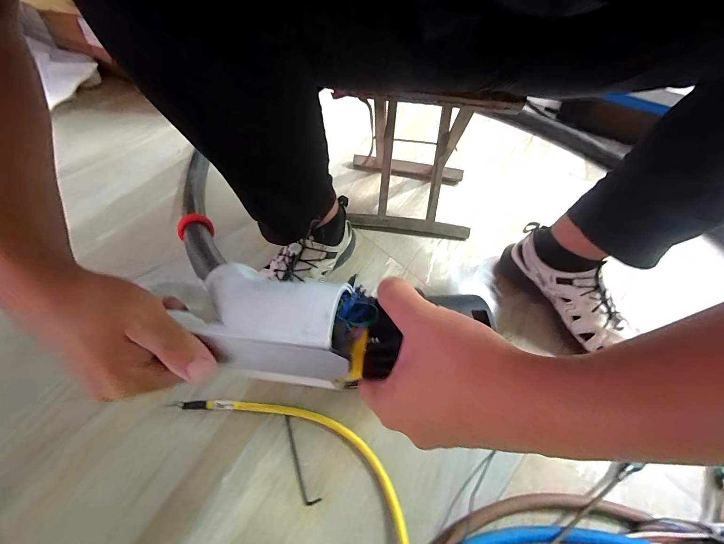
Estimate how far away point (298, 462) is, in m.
0.383
